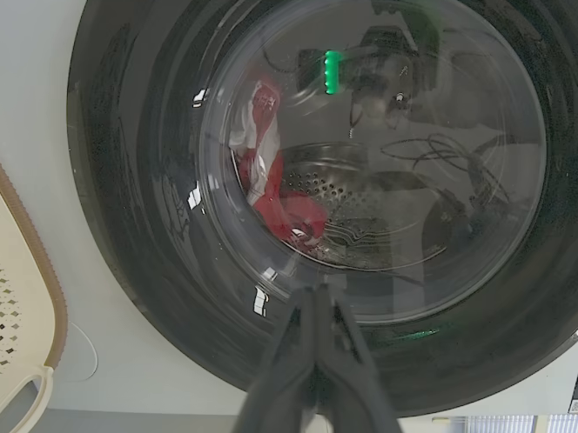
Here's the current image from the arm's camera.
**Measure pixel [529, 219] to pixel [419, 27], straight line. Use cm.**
18.1 centimetres

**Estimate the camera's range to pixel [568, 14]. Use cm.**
26.1 centimetres

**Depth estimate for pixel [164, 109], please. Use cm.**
33.3 centimetres

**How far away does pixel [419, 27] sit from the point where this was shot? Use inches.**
12.6 inches

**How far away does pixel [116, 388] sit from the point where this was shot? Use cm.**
51.6 centimetres

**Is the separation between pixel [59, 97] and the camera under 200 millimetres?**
no

